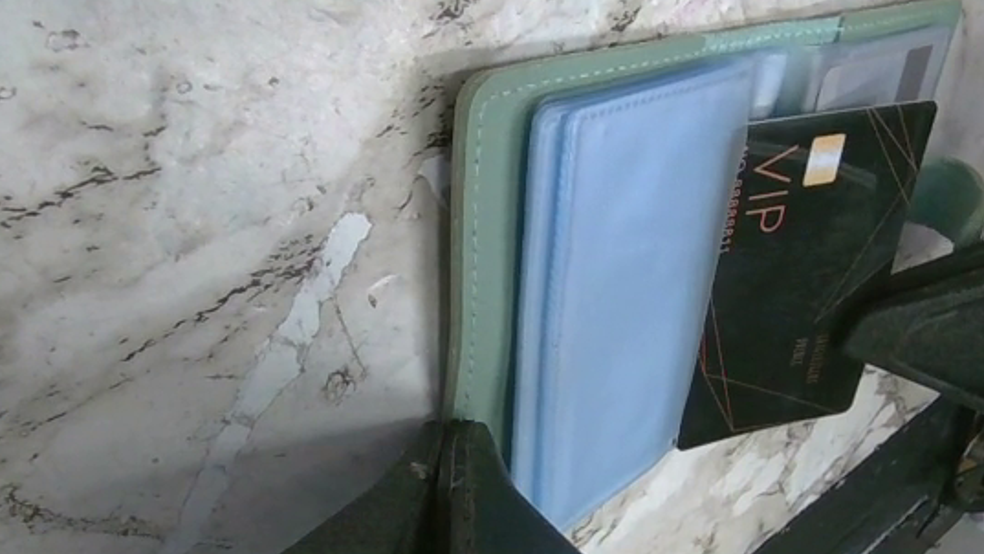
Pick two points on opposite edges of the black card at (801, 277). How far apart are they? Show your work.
Real size ≈ 8.1 cm
Endpoints: (763, 427), (844, 110)
Size in the image = sqrt((844 - 763)^2 + (427 - 110)^2) = 327 px
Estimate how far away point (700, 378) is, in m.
0.18
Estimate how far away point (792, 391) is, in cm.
20.5
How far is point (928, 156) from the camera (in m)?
0.23
